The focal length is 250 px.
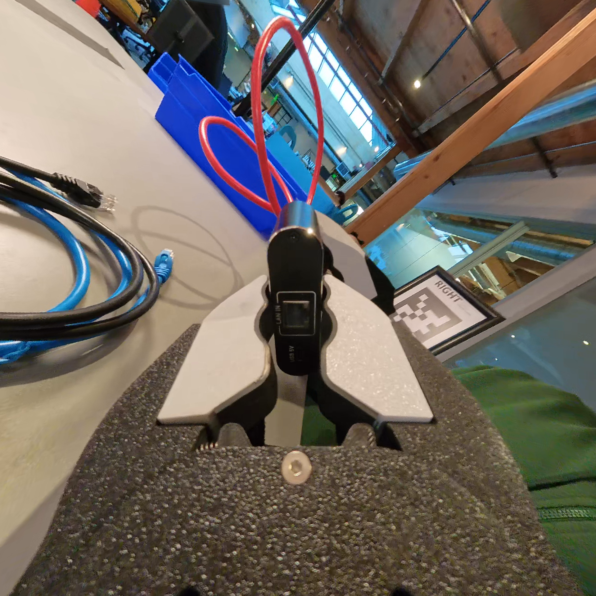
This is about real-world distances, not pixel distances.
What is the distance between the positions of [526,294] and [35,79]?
8.798 feet

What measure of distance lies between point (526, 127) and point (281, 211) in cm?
319.9

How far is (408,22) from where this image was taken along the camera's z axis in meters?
3.303

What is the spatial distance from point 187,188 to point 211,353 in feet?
1.153

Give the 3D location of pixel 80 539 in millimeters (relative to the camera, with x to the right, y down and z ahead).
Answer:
(-38, 42, 43)

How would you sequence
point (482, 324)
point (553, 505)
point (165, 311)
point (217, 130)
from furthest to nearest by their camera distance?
point (482, 324) → point (217, 130) → point (553, 505) → point (165, 311)

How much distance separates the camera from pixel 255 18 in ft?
16.052

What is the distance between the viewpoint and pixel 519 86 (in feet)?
4.528

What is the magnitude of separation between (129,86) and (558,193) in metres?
3.721

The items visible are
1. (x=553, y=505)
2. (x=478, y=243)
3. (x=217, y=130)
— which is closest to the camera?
(x=553, y=505)

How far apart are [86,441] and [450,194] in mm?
5920

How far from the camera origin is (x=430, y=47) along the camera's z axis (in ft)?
12.005

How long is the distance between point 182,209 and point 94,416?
0.256m

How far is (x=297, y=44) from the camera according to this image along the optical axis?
6.25 inches

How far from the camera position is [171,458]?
54mm

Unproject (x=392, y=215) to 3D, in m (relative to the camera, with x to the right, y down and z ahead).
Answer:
(0.641, -0.559, 1.702)

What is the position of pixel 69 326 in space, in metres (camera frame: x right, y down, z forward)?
(-0.096, 0.012, 0.105)

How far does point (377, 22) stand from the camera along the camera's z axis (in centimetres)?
419.3

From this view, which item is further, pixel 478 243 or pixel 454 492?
pixel 478 243

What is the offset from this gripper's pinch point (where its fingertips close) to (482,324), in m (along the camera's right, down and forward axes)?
(0.443, 0.073, 0.454)

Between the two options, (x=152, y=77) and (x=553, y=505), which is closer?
(x=553, y=505)

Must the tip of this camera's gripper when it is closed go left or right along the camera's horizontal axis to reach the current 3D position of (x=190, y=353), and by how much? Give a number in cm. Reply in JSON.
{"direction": "left", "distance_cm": 3.4}

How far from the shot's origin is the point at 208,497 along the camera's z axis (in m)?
0.045

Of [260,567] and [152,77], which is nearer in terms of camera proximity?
[260,567]

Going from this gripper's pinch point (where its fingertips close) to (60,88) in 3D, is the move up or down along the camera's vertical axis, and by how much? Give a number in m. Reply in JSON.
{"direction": "up", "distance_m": 0.215}

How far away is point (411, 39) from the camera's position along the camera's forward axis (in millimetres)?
3869

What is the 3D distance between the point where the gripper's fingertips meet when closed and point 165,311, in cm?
10.8
